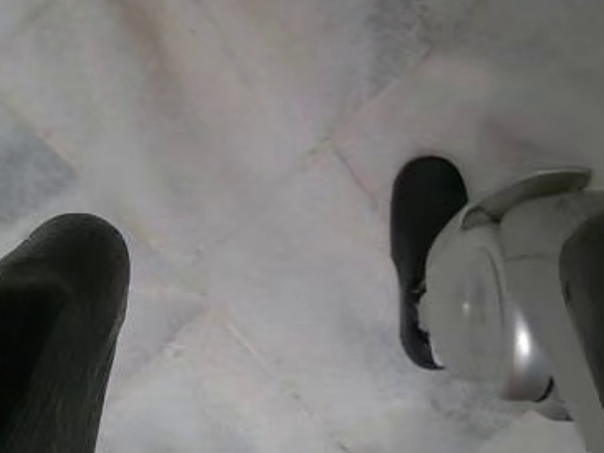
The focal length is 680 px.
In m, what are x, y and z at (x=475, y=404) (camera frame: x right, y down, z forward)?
(0.160, 0.164, 0.625)

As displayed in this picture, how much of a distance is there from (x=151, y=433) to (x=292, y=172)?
28.7 cm

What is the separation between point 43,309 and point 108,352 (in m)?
0.02

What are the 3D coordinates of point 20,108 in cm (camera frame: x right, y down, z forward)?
(-26.0, -10.9, 61.5)

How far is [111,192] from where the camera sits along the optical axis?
62.1 cm

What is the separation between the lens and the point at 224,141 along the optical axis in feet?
1.99

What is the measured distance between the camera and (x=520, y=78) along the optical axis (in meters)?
0.58

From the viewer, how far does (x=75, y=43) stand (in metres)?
0.60

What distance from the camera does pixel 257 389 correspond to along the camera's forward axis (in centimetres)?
63.9

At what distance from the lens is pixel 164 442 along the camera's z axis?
0.65 meters

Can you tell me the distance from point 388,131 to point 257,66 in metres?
0.13

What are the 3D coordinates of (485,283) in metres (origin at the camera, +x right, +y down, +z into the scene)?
(0.074, 0.023, 0.272)

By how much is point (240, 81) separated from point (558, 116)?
0.28m

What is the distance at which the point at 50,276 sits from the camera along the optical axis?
0.256 feet

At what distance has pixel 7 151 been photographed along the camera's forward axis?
2.039 feet

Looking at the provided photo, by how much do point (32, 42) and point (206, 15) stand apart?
16.2 cm

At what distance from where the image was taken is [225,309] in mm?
630

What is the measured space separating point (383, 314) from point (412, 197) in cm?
11.3
